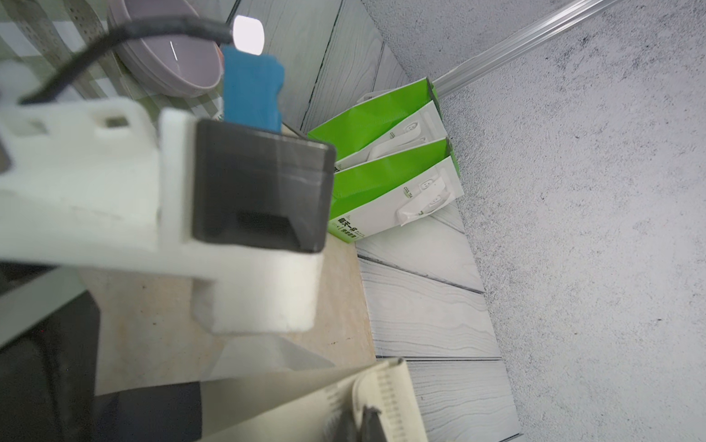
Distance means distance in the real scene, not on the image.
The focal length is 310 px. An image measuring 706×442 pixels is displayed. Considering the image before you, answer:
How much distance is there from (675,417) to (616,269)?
0.213 meters

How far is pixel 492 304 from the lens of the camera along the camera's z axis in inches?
22.72

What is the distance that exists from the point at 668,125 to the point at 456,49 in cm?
37.8

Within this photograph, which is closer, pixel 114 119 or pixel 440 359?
pixel 114 119

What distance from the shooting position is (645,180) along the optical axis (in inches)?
19.72

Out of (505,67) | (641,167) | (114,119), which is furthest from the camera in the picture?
(505,67)

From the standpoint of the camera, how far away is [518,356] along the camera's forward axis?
541 mm

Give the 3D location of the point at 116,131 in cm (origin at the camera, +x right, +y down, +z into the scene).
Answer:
(-5.0, -1.8, 6.8)

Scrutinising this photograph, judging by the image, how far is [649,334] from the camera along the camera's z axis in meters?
0.459

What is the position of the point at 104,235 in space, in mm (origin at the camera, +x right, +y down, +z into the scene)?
(-49, 3, 62)

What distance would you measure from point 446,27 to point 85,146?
641mm

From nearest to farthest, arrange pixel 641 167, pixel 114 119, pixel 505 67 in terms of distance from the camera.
pixel 114 119
pixel 641 167
pixel 505 67

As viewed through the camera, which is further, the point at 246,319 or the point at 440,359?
the point at 440,359

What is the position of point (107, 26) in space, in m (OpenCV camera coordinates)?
(-0.237, -0.175, 0.315)

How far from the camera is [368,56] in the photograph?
1.942ft

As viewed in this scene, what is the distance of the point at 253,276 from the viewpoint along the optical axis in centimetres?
7.0

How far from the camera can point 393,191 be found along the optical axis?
0.530m

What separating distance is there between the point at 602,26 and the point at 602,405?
2.054 feet

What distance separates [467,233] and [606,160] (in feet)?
0.857

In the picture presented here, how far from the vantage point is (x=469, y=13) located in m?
0.565

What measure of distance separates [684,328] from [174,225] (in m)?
0.678

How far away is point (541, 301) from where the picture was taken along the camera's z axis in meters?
0.540

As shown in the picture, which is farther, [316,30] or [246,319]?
[316,30]
